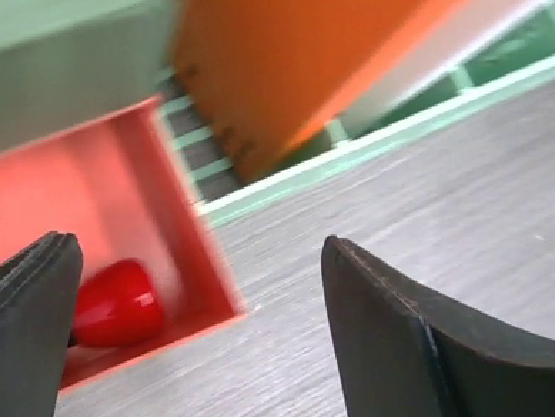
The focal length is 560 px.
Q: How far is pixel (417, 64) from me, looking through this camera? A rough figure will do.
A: 278 mm or so.
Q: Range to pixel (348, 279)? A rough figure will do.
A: Its depth is about 125 mm.
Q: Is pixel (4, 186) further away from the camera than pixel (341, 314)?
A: Yes
